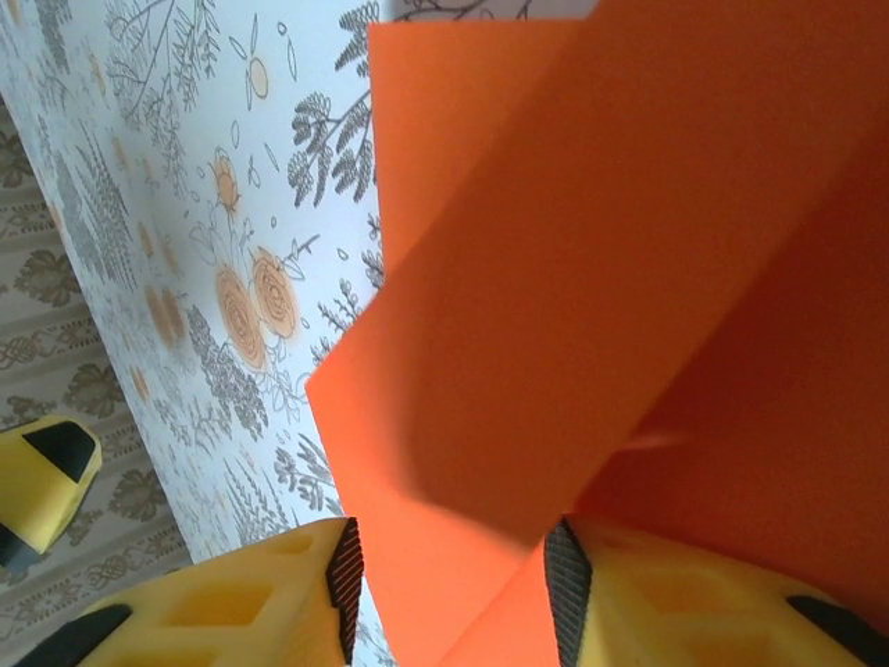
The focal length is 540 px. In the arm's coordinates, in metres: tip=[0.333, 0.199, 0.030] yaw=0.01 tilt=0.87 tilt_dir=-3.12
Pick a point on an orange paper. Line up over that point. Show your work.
Orange paper: at (584, 278)
Going straight down, the gripper lands at: (528, 490)
Error right in the picture: about 0.012 m
Error up in the picture: about 0.048 m
Picture right, in the arm's axes = (cos(yaw), sin(yaw)) = (cos(0.01), sin(0.01)) = (1.000, 0.010)
Picture up, in the arm's axes = (-sin(yaw), cos(yaw)) = (-0.010, 1.000)
Move = error right * picture right + error up * picture up = 0.012 * (1.000, 0.010) + 0.048 * (-0.010, 1.000) = (0.012, 0.048) m
Target = tip + move = (0.333, 0.199) + (0.012, 0.048) = (0.345, 0.247) m
Length of the move = sqrt(0.012^2 + 0.048^2) = 0.049 m
Lined up before moving (within 0.02 m)? 0.049 >= 0.02, so no
